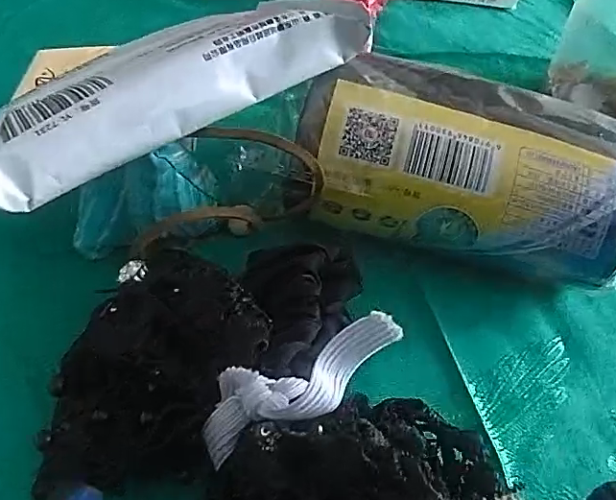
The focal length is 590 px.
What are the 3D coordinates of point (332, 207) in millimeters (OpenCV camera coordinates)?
(7, -13, 180)

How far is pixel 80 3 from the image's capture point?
0.31 m

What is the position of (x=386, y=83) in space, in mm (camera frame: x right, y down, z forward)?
(22, -49, 169)

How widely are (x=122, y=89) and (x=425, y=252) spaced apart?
0.11m

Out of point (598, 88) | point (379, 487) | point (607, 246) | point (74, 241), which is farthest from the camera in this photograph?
point (598, 88)

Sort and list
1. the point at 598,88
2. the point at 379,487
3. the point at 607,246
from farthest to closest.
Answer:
1. the point at 598,88
2. the point at 607,246
3. the point at 379,487

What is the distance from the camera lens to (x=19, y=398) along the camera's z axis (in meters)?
0.15

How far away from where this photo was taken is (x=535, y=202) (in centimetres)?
16.2

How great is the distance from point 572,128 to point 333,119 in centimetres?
7.5

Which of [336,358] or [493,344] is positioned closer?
[336,358]

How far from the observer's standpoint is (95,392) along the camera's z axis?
0.14 metres

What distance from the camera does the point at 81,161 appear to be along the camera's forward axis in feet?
0.44

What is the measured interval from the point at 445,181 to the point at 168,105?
0.260 feet

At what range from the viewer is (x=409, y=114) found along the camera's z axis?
0.545 ft

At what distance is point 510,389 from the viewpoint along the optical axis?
6.56 inches

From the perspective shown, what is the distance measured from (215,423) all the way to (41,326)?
0.249ft

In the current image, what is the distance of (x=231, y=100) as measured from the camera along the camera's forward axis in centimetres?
15.3

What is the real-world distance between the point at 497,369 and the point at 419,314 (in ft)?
0.10

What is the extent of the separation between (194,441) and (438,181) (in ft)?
0.32

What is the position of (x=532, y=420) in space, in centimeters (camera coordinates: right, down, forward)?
(6.6, 4.9, 16.0)

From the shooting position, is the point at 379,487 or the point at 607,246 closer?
the point at 379,487

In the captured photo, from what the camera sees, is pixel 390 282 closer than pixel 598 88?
Yes

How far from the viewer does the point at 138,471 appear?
13.1cm
